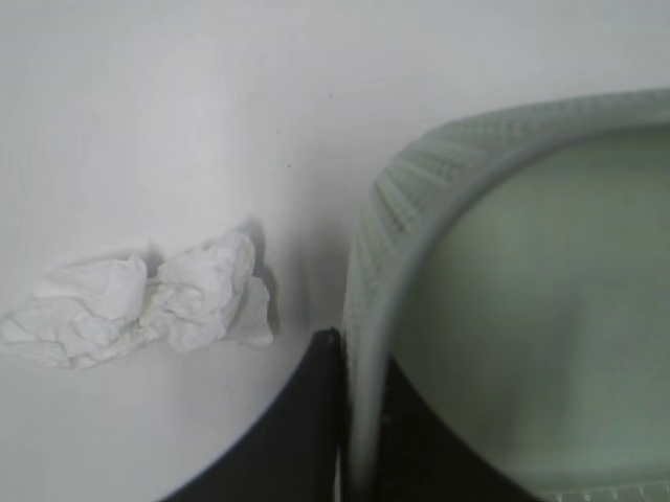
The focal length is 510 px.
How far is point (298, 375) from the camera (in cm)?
9.5
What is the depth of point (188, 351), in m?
0.21
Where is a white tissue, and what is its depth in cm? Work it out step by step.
Location: (77, 321)
Edge pixels: (67, 269), (81, 367)
Apparent size = √((81 − 67)² + (367 − 269)²) = 99 px
Actual size ≈ 3.7 cm
Depth = focal length × actual size ÷ apparent size = 510 × 3.7 ÷ 99 = 19.1 cm
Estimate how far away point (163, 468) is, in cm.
21.5
